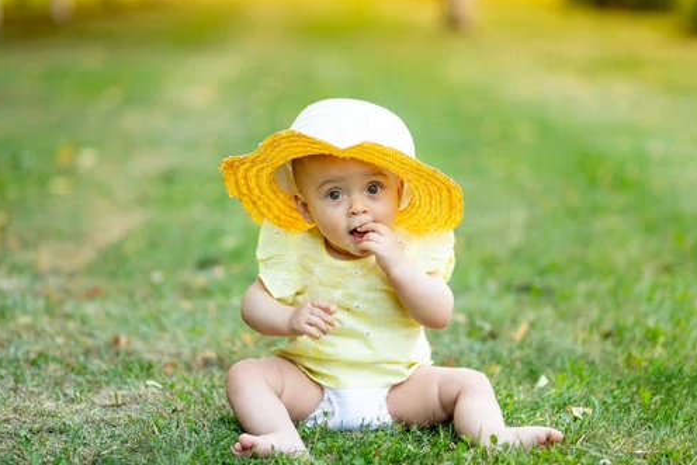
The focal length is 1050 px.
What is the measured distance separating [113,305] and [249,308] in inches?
79.2

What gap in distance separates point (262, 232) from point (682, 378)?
5.46 feet

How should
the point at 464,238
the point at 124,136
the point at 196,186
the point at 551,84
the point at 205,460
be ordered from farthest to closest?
the point at 551,84 → the point at 124,136 → the point at 196,186 → the point at 464,238 → the point at 205,460

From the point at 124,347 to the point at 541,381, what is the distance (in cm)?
171

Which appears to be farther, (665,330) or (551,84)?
(551,84)

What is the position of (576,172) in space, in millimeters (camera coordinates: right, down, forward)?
(1844, -488, 8513)

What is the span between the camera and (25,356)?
4.16 meters

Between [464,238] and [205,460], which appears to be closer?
[205,460]

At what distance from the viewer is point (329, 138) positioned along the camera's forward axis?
3018 millimetres

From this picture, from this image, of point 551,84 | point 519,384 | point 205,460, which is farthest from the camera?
point 551,84

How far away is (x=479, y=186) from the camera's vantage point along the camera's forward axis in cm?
818

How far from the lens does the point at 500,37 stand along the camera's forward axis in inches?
876

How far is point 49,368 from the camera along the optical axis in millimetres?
4023

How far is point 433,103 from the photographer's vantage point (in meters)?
12.8

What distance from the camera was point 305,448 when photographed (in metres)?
3.08

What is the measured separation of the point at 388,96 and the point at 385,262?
33.6ft

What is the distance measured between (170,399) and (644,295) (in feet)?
8.43

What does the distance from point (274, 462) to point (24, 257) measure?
3.58m

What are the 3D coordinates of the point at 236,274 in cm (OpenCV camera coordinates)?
(-61, 23, 570)

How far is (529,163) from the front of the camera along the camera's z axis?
903cm

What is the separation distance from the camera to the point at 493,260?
6015 mm

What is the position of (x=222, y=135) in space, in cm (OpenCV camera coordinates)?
(-127, -98, 1061)

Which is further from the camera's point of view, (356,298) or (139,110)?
(139,110)
